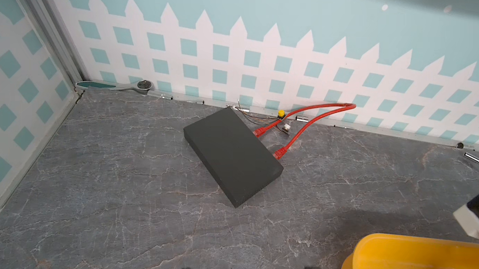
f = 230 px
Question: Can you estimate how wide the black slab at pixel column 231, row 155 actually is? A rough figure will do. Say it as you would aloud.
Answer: ten centimetres

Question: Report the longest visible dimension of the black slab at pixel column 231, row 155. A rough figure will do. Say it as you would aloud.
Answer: sixteen centimetres

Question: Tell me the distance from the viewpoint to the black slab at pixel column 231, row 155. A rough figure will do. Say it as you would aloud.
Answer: thirty-nine centimetres

